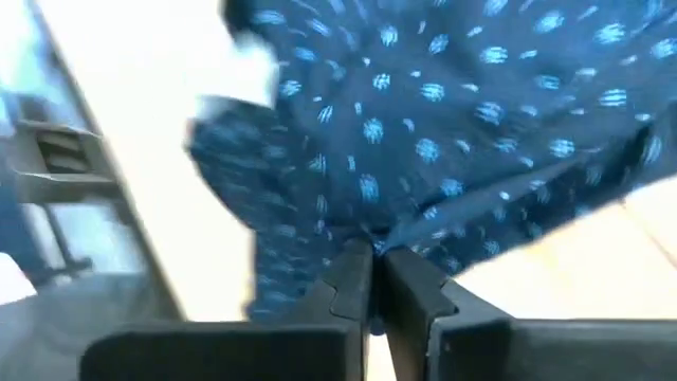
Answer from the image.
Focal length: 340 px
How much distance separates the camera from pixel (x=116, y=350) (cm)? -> 3.4 centimetres.
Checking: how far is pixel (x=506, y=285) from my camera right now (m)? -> Around 0.145 metres.
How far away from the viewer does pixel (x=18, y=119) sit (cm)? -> I'd say 21.6 centimetres.
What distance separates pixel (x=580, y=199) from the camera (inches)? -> 5.0 inches.
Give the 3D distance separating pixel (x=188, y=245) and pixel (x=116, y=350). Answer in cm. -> 19.8 centimetres
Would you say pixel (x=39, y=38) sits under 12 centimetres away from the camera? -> No.
